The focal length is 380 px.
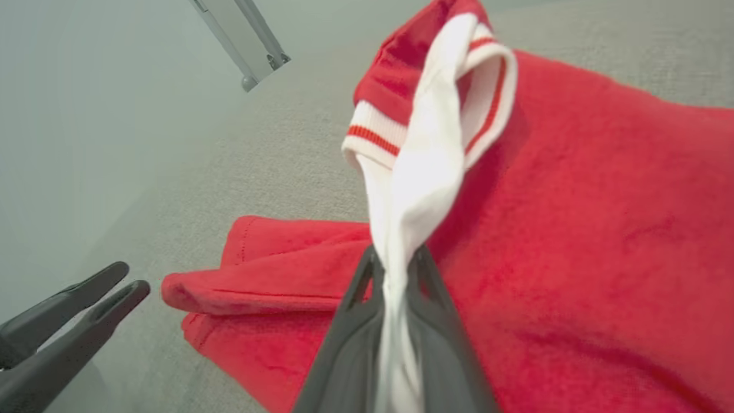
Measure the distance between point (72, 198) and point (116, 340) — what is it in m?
0.617

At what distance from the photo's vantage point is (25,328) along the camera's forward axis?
0.213 m

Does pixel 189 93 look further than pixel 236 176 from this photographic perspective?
Yes

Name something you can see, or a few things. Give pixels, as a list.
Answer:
- white fabric [428,171]

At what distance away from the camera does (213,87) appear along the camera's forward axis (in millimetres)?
1046

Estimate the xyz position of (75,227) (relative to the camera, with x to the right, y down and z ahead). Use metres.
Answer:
(-0.594, 0.043, 0.789)

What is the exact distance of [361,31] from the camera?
917 millimetres

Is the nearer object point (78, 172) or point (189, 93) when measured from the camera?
point (78, 172)

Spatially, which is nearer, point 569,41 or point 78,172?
point 569,41

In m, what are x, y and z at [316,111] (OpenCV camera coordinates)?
(-0.049, -0.094, 0.384)

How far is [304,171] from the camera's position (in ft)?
1.025

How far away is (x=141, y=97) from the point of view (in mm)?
920

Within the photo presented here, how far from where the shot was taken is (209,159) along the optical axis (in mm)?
431

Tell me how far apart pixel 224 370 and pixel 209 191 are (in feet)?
0.681

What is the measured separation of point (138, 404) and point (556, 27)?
16.29 inches

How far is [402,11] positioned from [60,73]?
2.333 feet

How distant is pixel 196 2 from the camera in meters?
0.977

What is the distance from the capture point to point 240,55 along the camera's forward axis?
3.579 feet
